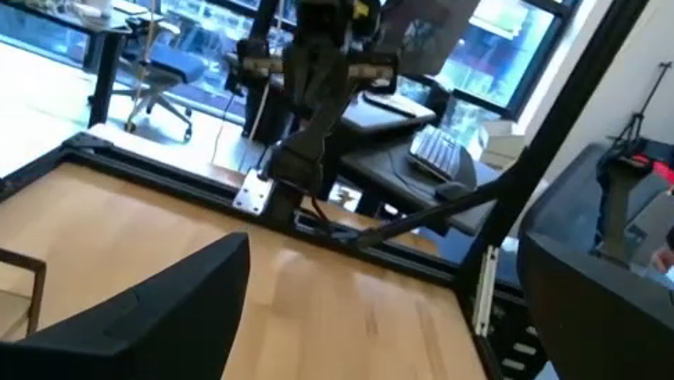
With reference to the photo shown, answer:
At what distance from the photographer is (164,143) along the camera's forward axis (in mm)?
2906

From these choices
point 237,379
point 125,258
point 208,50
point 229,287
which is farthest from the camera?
point 208,50

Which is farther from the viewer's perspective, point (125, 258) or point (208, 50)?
point (208, 50)

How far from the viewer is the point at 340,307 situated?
676 mm

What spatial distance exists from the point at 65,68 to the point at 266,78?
351.5cm

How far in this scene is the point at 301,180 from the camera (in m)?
0.752

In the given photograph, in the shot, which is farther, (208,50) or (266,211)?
(208,50)

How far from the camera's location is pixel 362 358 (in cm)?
60.0

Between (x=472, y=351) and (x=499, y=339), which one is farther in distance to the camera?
(x=499, y=339)

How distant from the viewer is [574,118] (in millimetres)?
684

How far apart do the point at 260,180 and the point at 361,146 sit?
13.40 inches

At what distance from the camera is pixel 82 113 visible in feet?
9.272

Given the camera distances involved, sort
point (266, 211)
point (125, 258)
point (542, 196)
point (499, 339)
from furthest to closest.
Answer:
point (542, 196) → point (499, 339) → point (266, 211) → point (125, 258)

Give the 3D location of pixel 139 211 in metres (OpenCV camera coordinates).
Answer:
(-0.306, 0.033, 0.695)

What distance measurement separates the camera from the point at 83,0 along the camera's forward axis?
207.6 centimetres

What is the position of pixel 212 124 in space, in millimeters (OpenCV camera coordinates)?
(-957, -509, 3443)

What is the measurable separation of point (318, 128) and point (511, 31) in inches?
132.81

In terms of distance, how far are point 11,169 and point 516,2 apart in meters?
3.692

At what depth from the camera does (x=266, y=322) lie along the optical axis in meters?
0.590

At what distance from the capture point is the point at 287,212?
0.789m

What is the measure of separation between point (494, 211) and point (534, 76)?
128.51 inches

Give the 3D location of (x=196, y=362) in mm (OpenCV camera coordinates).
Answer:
(-25, 30, 80)

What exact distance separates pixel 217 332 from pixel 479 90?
396.2 cm
